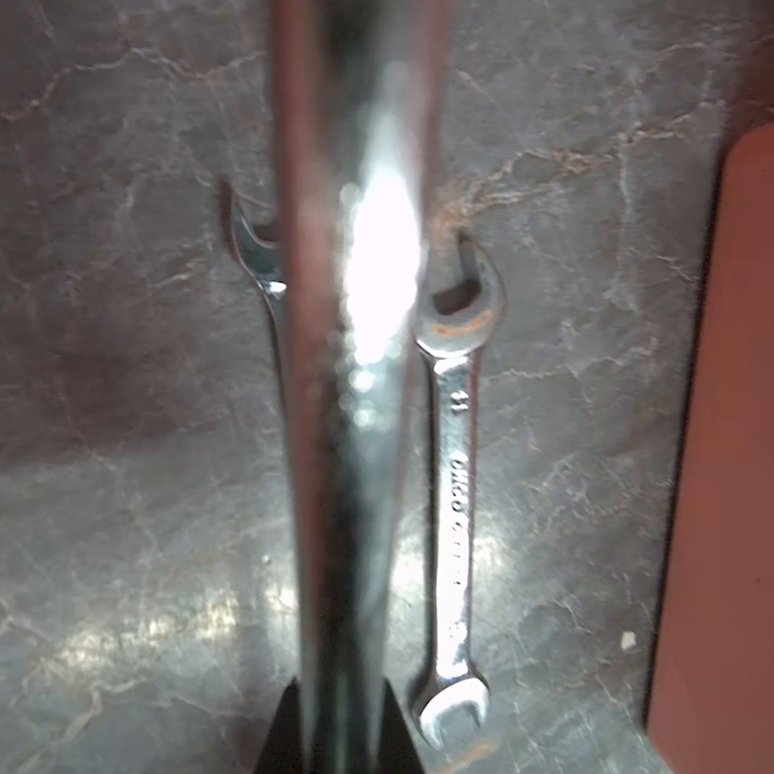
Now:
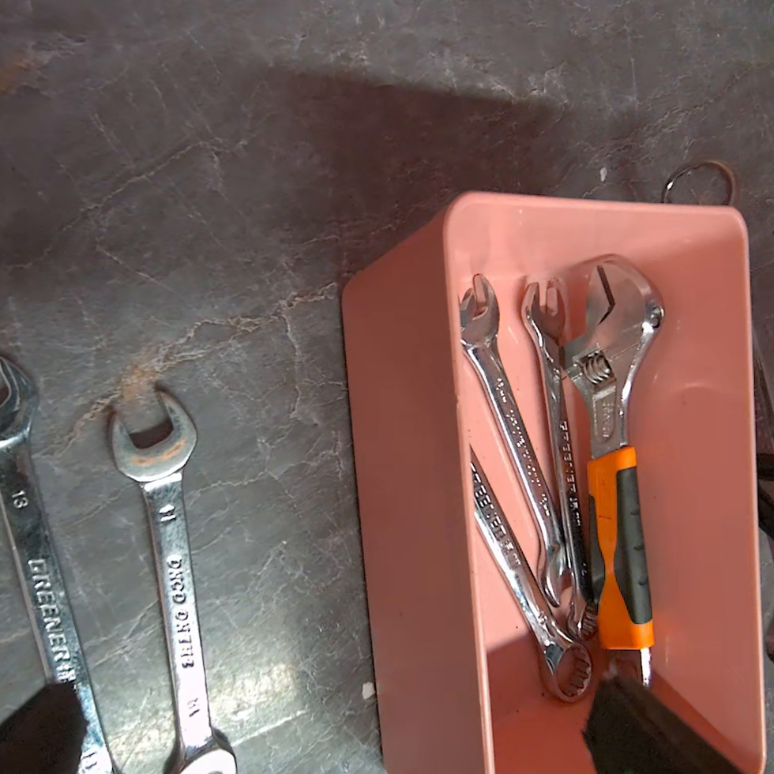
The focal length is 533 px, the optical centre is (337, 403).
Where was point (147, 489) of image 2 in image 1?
[439, 367]
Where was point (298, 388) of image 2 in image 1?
[620, 259]
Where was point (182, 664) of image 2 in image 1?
[450, 581]
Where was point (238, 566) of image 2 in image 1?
[518, 477]
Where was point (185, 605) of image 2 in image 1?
[462, 514]
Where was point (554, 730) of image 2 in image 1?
out of view
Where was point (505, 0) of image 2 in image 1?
out of view
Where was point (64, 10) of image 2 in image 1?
out of view
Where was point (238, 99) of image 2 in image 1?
out of view
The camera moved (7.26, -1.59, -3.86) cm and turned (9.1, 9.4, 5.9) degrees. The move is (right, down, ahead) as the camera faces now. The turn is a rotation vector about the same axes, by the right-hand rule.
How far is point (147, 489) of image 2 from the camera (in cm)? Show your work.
Match in image 1: (439, 367)
Lens distortion: small
Without the rotation = (439, 367) rotated by (-9.1, -9.4, -5.9) degrees = (351, 446)
Parallax in x = 351 - 147 = 204 px
Pixels from centre = 351 - 337 = 14 px
Depth = (focal length · move right - pixels from centre · move ahead) / parallax = (533 · 7.26 - 14 · (-3.86)) / 204 = (3869.58 - (-54.04)) / 204 = 3923.62 / 204 = 19.2 cm
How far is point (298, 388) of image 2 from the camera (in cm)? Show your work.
Match in image 1: (620, 259)
Lens distortion: small, but non-square pixels can throw off triangulation
Depth by eye ≈ 22.2 cm
